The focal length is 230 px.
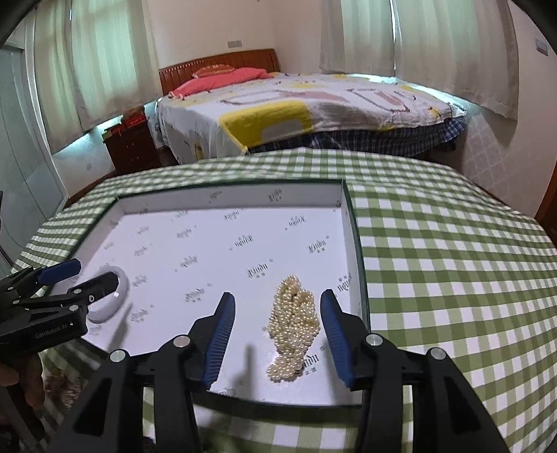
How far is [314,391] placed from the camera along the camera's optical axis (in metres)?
0.111

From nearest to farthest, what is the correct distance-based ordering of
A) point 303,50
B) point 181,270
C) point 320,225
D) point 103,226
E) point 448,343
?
point 448,343, point 181,270, point 320,225, point 103,226, point 303,50

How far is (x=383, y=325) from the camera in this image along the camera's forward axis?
14.0 cm

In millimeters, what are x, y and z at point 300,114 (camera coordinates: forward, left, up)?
(476, -50, 261)

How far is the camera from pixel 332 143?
549mm

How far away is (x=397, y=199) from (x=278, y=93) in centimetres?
57.8

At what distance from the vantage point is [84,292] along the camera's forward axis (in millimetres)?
115

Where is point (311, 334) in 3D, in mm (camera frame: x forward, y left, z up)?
(136, -22, -71)

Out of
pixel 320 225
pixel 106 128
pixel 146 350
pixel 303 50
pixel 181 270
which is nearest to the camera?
pixel 146 350

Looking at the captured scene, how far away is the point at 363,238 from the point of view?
0.211 m

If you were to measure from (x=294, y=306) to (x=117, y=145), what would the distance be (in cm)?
215.9

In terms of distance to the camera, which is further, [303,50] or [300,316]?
[303,50]

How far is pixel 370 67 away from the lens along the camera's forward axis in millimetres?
1250

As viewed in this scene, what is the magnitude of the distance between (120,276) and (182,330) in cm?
10.5

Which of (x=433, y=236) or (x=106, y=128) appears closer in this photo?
(x=433, y=236)

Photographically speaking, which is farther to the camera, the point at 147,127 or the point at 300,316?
the point at 147,127

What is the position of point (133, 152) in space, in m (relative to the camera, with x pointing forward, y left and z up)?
(1.678, 1.318, 0.701)

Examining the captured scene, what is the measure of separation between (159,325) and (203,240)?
0.333 feet

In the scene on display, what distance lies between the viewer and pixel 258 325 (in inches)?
5.98

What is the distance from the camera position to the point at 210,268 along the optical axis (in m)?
0.198

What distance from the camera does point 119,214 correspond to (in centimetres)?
28.7

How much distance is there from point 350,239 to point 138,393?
177 mm

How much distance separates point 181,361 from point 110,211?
1.012ft
